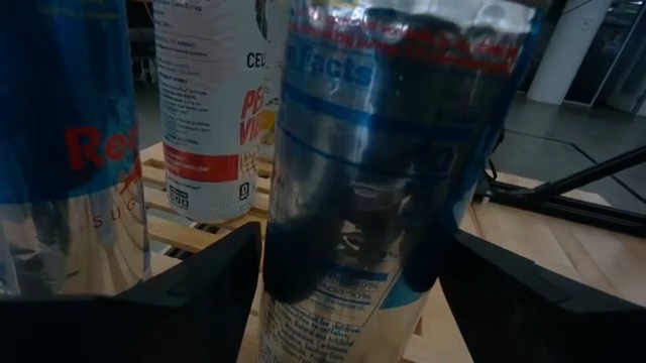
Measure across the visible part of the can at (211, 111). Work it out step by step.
Actual span ~ 5.1 cm
Endpoints: (162, 111), (260, 111)
Span in pixels = 260 - 162 = 98 px
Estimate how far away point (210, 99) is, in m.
0.16
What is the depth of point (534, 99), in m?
5.95
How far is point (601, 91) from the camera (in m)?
5.78
